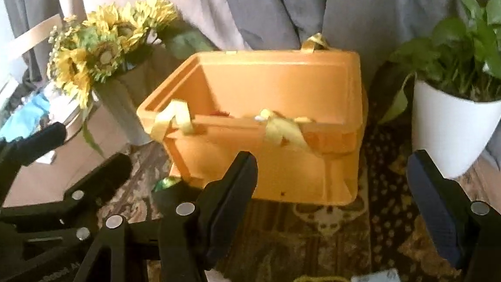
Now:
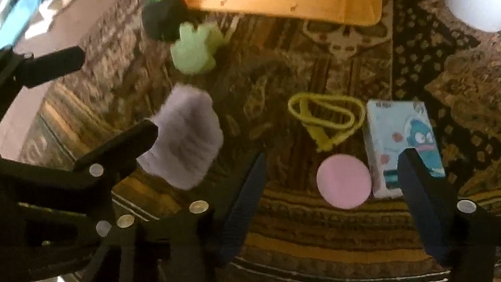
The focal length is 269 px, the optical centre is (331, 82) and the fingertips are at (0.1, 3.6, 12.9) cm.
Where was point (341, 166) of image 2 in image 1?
out of view
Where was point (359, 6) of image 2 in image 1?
[337, 191]
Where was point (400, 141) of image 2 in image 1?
out of view
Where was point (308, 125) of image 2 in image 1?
out of view
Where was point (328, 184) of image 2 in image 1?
out of view
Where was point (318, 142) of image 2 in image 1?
out of view
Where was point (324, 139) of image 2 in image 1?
out of view
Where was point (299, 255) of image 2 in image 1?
out of view
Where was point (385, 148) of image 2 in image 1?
out of view
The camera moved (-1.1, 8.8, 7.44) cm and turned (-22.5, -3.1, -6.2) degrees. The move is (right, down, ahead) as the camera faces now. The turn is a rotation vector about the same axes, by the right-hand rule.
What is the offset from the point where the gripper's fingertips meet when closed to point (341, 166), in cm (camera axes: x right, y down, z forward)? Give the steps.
Same point in image 1: out of view, so can't triangulate
Estimated depth: about 17.5 cm
Right of the camera = (x - centre x) * depth / focal length = (341 - 331) * 17.5 / 269 = 0.7 cm
Down from the camera = (y - centre y) * depth / focal length = (166 - 82) * 17.5 / 269 = 5.5 cm
From the fingertips = (right, down, depth) - fingertips = (0.7, 5.5, 17.5) - (0.1, 3.6, 12.9) = (0.6, 1.9, 4.6) cm
Is that point where the fingertips would close? no
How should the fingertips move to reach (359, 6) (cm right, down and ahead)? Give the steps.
Same point in image 1: (337, 191)
Lens distortion: too large to triangulate
Estimated depth: about 28.4 cm
Right of the camera: about 3.0 cm
Down from the camera: about -8.3 cm
From the fingertips = (right, down, depth) - fingertips = (3.0, -8.3, 28.4) - (0.1, 3.6, 12.9) = (2.9, -11.9, 15.5) cm
Is that point where the fingertips would close? no
